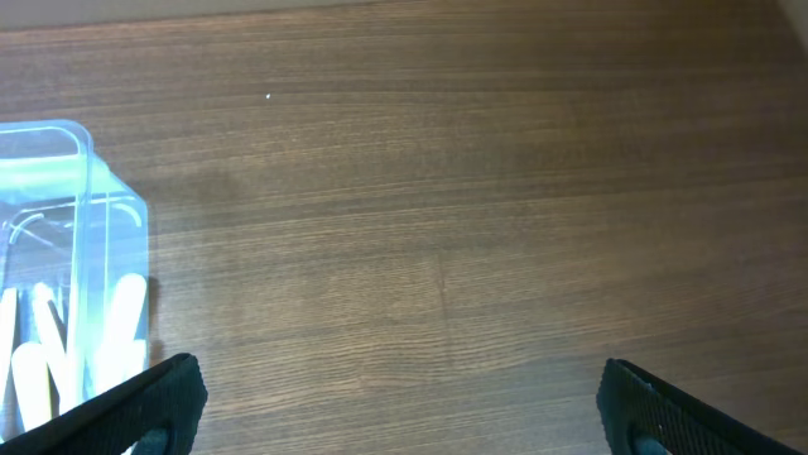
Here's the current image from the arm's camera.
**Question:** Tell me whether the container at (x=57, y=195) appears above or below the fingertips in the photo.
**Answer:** above

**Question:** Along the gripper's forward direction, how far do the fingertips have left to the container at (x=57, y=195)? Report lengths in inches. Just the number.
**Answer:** 9.4

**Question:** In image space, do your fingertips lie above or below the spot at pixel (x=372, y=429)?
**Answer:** above

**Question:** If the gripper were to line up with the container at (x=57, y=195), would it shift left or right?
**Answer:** left

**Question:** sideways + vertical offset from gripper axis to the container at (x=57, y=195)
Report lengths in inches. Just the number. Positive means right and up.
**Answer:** [-11.1, -1.7]

